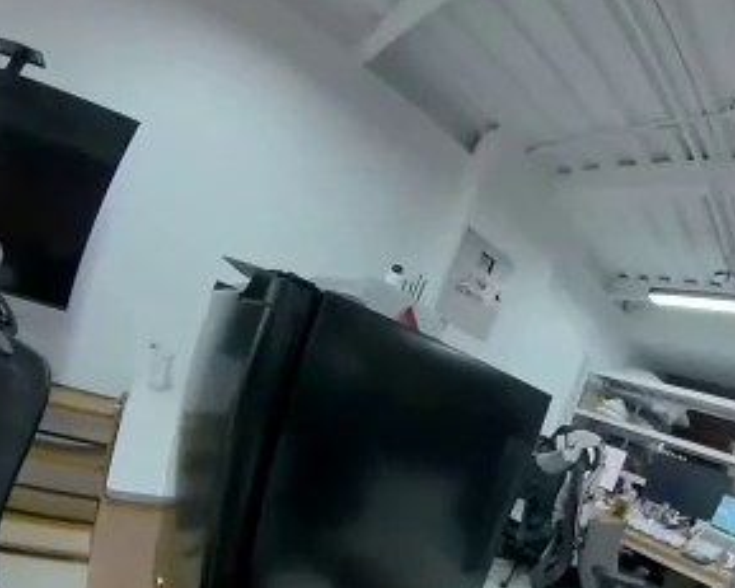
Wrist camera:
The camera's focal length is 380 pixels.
Question: Let me know how far beyond point column 667, row 477 point column 583, row 227 sits along the viewing direction. In metres, please.
Answer: approximately 1.20 m

Question: How far is the black cabinet @ column 357, row 500 from me, looking through this camera? In metres, please.
Answer: approximately 0.33 m

Question: Out of point column 703, row 276 and point column 281, row 148, which one is the farther away?
Answer: point column 703, row 276

Question: Depth estimate for point column 548, row 497, please. In metres, please.
Answer: approximately 2.05 m

